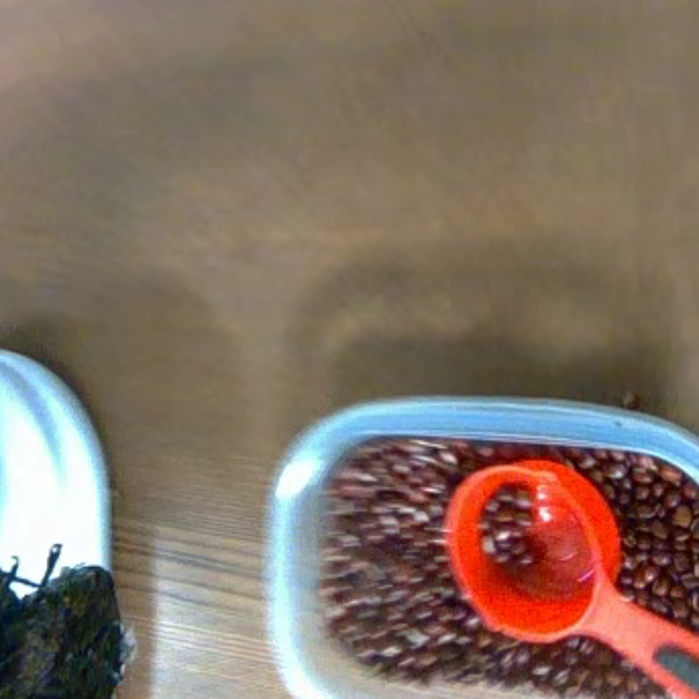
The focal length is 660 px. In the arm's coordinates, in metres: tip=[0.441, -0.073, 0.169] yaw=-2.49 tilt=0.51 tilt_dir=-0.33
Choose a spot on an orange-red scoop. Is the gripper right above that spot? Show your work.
Orange-red scoop: at (547, 604)
Where the gripper would land: (564, 463)
Gap right in the image ~ -0.006 m
Gap up in the image ~ -0.049 m
Image right, in the arm's axes = (cos(yaw), sin(yaw)) = (cos(-2.49), sin(-2.49)) = (-0.795, -0.606)
Image up, in the arm's axes = (-sin(yaw), cos(yaw)) = (0.606, -0.795)
Move = gap right * image right + gap up * image up = -0.006 * (-0.795, -0.606) + (-0.049) * (0.606, -0.795) = (-0.025, 0.043) m
Target = tip + move = (0.441, -0.073) + (-0.025, 0.043) = (0.416, -0.030) m
Length of the move = sqrt((-0.025)**2 + 0.043**2) = 0.050 m
Lined up (within 0.02 m)? 0.050 >= 0.02, so no
